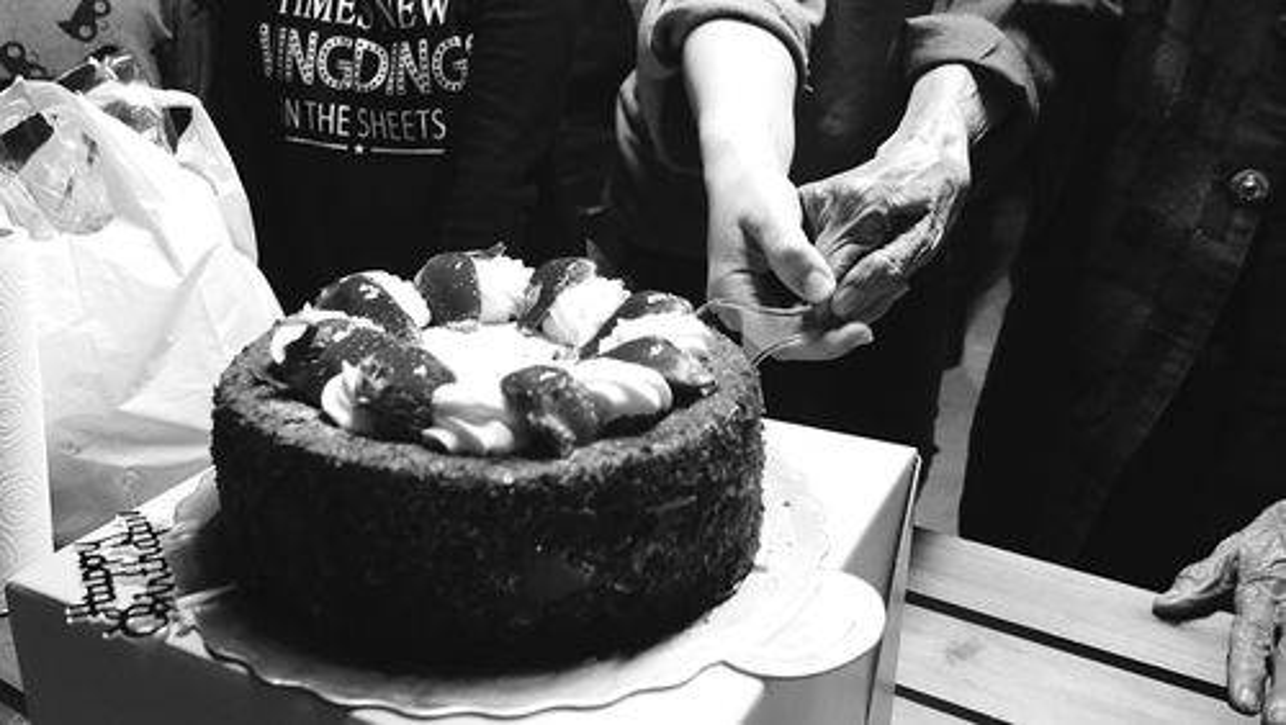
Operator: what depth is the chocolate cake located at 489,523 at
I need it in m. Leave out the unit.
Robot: 0.772
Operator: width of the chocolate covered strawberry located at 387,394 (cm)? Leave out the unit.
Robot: 3.6
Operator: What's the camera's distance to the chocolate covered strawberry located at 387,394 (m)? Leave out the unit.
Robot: 0.788
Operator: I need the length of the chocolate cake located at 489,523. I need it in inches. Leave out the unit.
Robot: 8.3
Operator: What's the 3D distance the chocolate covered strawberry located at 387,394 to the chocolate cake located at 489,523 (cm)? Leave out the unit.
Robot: 6.7
